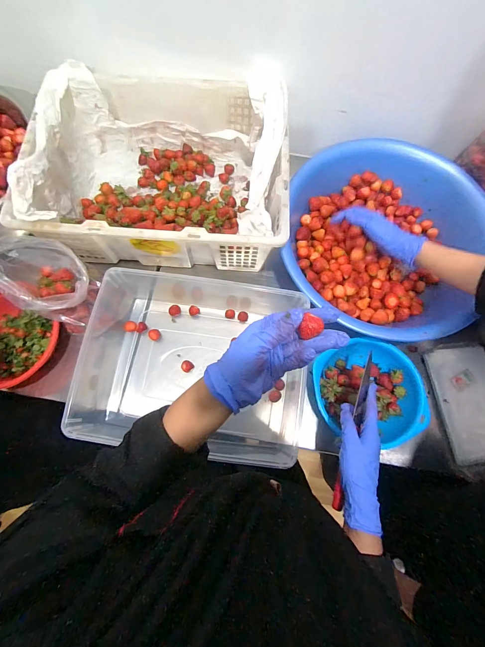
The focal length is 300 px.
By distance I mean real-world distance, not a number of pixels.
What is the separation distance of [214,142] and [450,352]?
667mm

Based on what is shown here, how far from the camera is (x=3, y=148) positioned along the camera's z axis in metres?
0.63

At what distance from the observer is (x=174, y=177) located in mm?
682

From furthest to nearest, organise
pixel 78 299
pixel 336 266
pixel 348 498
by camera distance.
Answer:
pixel 336 266, pixel 78 299, pixel 348 498

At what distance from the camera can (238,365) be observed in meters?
0.28

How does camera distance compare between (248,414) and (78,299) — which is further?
(248,414)

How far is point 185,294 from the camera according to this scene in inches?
24.56

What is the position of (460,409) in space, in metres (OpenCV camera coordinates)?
(0.410, 0.162, 0.558)

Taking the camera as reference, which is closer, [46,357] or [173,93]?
[46,357]

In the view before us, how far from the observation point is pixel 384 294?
0.59m

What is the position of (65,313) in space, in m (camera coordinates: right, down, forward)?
(-0.306, -0.018, 0.514)

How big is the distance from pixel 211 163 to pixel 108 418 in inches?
23.29

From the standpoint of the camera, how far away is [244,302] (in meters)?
0.62

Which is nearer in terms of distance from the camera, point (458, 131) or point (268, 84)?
point (268, 84)

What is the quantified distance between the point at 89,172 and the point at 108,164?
0.05 m

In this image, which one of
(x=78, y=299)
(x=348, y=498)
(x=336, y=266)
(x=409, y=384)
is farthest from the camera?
(x=336, y=266)

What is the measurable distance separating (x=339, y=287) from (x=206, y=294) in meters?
0.26

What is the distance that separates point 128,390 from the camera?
1.896 feet

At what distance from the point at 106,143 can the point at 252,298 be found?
1.705 feet

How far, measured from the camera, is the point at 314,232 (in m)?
0.61

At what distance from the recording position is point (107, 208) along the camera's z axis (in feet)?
2.10

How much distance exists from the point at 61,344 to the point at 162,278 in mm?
238

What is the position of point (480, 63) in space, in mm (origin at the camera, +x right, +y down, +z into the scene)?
(437, -478, 546)
